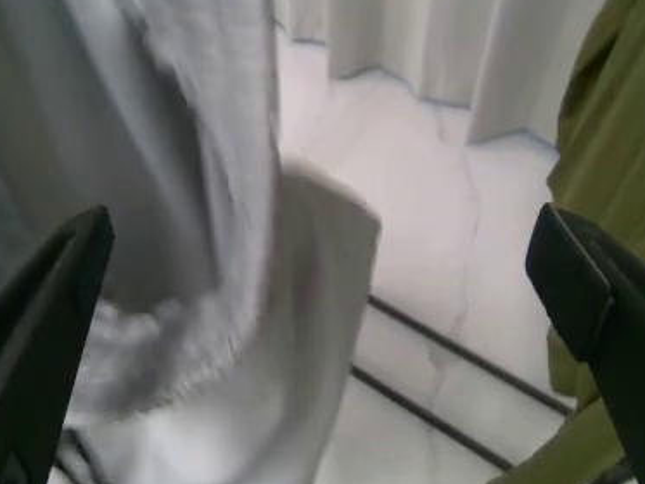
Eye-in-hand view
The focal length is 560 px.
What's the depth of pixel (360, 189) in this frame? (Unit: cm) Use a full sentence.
The distance from the camera to pixel (360, 189) is 132.1 cm.
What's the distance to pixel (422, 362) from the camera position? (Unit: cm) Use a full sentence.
The camera sees pixel (422, 362) at a depth of 108.9 cm.
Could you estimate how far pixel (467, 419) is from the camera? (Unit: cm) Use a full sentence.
Pixel (467, 419) appears at a camera distance of 102.4 cm.
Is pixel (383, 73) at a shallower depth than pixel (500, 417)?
no
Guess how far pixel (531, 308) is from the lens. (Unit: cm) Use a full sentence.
The distance between the lens and pixel (531, 308) is 113.4 cm.
